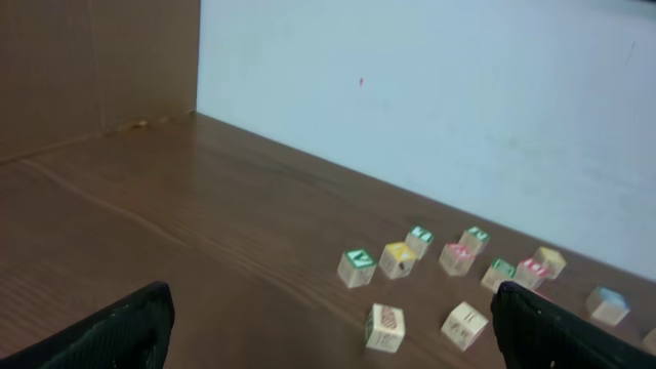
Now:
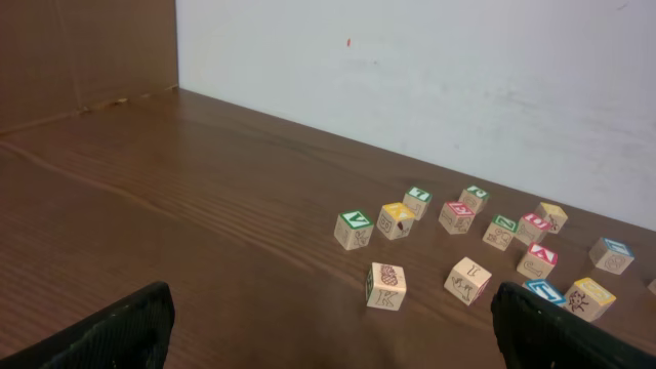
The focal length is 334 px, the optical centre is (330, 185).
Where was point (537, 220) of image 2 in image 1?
[535, 266]
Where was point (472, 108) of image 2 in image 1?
[476, 150]
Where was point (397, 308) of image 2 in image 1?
[395, 350]
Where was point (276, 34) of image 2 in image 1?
[292, 69]
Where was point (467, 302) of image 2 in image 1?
[463, 348]
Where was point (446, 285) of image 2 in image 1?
[443, 329]
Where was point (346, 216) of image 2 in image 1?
[351, 255]
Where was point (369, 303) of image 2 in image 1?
[368, 344]
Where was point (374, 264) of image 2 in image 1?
[375, 306]
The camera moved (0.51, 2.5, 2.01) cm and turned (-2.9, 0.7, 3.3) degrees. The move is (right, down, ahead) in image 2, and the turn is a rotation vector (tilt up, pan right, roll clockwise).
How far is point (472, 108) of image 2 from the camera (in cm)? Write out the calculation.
Same point in image 1: (476, 150)
Lens distortion: small
Corrected for the turn = (476, 150) rotated by (2.9, -0.7, -3.3) degrees = (469, 125)
Disparity in y = 125 - 108 = 17 px
Pixels from centre = 125 - 185 = -60 px
Depth = (focal length * move down - pixels from centre * move ahead) / disparity = (334 * 2.5 - (-60) * 2.01) / 17 = (835 - (-120.6)) / 17 = 955.6 / 17 = 56.2 cm
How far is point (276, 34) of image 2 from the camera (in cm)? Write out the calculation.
Same point in image 1: (292, 69)
Lens distortion: small
Corrected for the turn = (292, 69) rotated by (2.9, -0.7, -3.3) degrees = (280, 52)
Disparity in y = 52 - 34 = 18 px
Pixels from centre = 52 - 185 = -133 px
Depth = (focal length * move down - pixels from centre * move ahead) / disparity = (334 * 2.5 - (-133) * 2.01) / 18 = (835 - (-267.33)) / 18 = 1102.33 / 18 = 61.2 cm
